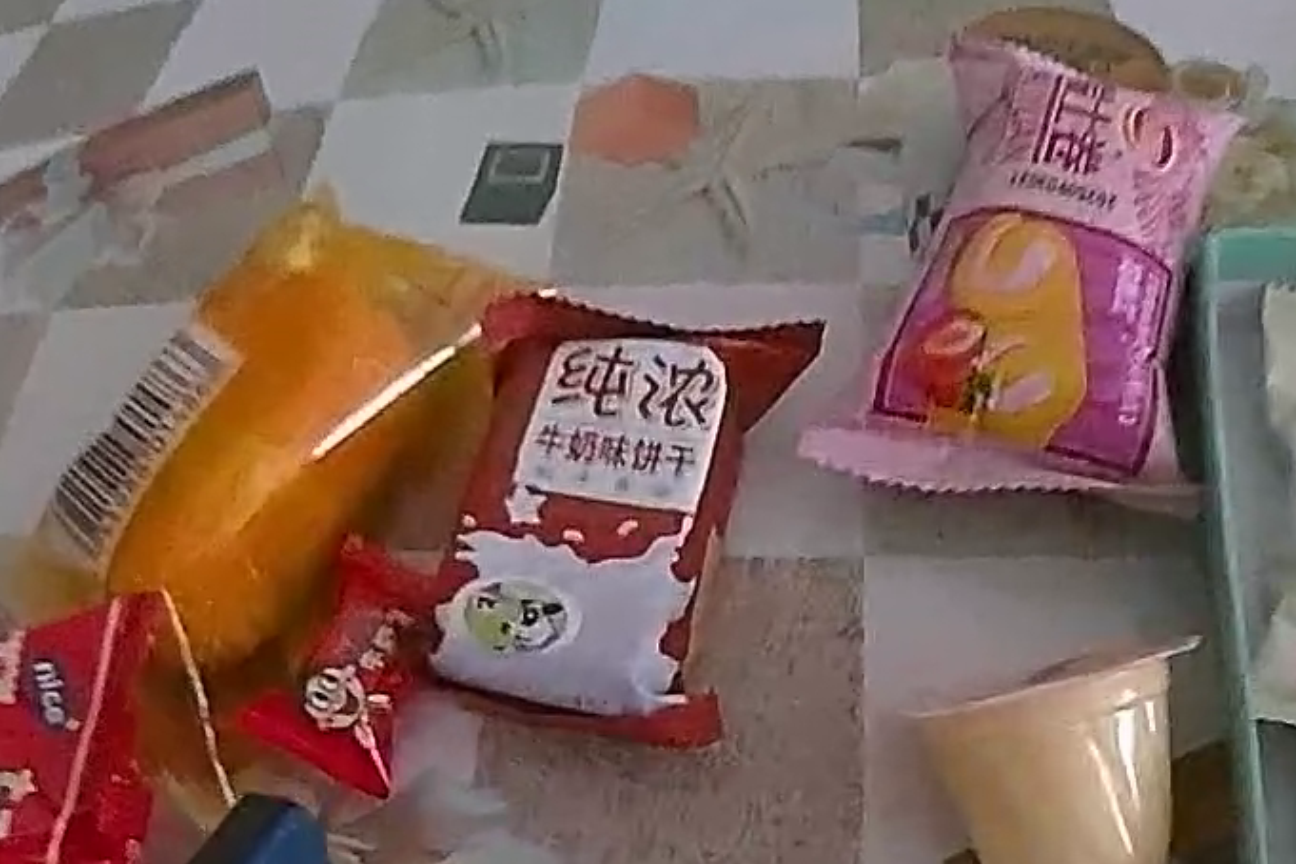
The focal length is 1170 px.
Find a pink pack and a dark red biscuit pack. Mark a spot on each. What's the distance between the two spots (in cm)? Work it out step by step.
Pink pack: at (1051, 282), depth ≈ 19.6 cm
Dark red biscuit pack: at (592, 518), depth ≈ 18.9 cm
Gap in the image plane ≈ 8.7 cm
Depth gap = 19.6 - 18.9 = 0.7 cm
Distance = √(gap in the image plane² + depth gap²) = √(8.7² + 0.7²) = 8.7 cm
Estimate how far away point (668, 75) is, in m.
0.276
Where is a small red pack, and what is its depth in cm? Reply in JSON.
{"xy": [14, 798], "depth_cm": 14.9}
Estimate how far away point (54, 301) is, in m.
0.252
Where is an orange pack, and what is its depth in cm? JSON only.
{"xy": [273, 434], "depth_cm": 18.6}
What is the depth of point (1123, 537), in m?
0.211
